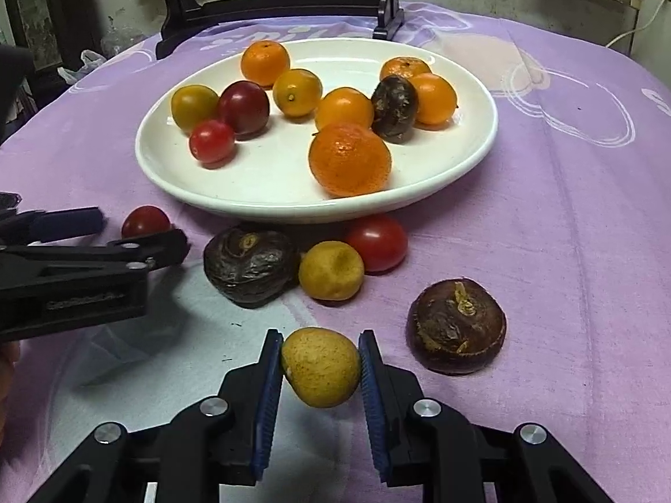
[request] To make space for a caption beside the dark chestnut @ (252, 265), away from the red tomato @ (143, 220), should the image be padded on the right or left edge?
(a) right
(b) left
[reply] a
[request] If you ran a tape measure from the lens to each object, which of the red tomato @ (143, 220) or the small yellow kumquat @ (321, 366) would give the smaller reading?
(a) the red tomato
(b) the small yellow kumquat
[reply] b
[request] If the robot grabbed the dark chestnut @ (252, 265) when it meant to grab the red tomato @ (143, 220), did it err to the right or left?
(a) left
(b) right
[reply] b
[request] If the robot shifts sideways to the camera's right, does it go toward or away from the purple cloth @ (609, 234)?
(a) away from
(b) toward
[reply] b
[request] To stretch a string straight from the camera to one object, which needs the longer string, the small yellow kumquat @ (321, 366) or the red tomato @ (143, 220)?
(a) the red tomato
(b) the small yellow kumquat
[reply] a
